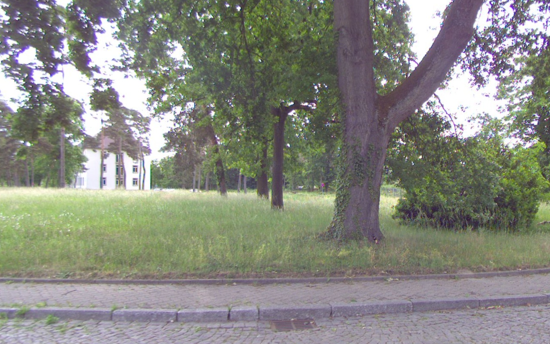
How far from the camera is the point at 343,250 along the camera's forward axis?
859 cm

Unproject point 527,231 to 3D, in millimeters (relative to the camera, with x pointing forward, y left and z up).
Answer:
(13320, -8425, -1910)

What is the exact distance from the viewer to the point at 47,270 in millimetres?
7414

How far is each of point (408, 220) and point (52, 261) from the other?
12158mm

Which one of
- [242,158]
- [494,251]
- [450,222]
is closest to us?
[494,251]

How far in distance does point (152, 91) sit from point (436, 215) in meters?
10.4

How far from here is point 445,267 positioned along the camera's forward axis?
7.48 metres

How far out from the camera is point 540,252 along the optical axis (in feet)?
28.7

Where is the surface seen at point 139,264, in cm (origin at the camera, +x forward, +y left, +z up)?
(752, 235, -155)

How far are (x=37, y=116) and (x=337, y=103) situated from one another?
588 centimetres

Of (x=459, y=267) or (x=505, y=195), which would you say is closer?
(x=459, y=267)

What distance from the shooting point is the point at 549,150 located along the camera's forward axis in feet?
107

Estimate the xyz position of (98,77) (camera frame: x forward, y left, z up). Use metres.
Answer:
(8.10, 3.17, 1.64)

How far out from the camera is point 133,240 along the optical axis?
977 centimetres

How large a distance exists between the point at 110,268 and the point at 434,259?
19.4ft

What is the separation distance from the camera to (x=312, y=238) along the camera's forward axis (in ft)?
33.3

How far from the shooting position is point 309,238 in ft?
33.7

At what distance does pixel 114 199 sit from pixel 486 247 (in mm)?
20467

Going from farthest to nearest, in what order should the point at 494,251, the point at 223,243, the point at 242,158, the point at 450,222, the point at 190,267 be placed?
the point at 242,158 > the point at 450,222 > the point at 494,251 > the point at 223,243 > the point at 190,267

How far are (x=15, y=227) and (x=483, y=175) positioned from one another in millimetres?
12048

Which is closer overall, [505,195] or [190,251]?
[190,251]

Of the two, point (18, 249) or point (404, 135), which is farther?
point (404, 135)

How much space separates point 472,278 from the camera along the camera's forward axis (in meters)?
7.08
